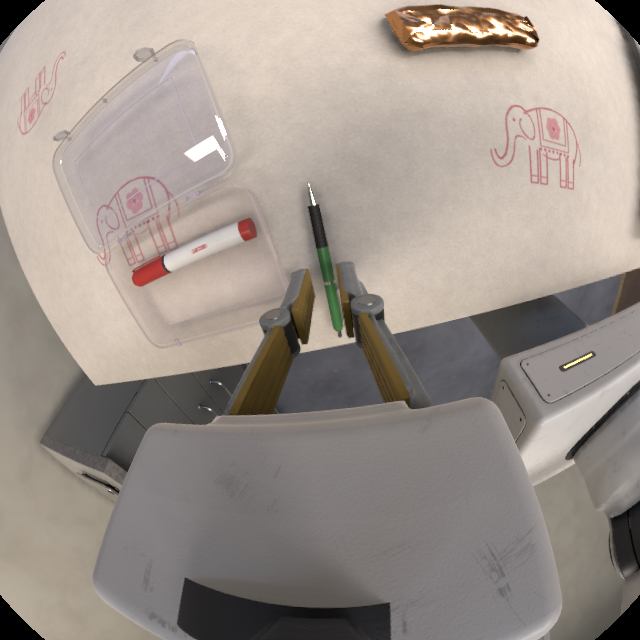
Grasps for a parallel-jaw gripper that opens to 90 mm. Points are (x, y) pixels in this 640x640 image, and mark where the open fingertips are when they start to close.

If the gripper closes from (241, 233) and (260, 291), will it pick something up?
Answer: No

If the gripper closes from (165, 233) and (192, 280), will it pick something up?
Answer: Yes

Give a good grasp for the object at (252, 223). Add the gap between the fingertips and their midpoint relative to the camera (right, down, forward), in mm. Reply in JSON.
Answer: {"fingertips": [[180, 232], [198, 271]], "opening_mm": 39, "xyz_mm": [-115, -59, 198]}

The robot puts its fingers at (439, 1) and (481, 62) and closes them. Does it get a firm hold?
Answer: Yes

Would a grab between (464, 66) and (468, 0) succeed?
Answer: Yes

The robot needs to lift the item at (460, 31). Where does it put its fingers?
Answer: [[450, 3], [484, 60]]

